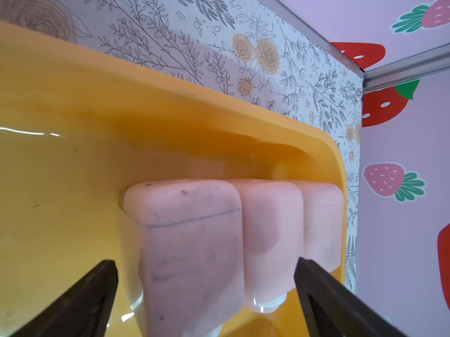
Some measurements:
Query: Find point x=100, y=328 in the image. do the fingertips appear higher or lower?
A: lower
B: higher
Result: B: higher
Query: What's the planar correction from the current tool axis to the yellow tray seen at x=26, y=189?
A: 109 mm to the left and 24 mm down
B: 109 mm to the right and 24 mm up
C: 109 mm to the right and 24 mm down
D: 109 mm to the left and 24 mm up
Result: D: 109 mm to the left and 24 mm up
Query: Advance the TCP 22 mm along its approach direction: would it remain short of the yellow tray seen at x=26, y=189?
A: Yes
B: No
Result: A: Yes
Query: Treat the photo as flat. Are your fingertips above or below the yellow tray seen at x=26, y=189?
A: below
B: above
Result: A: below
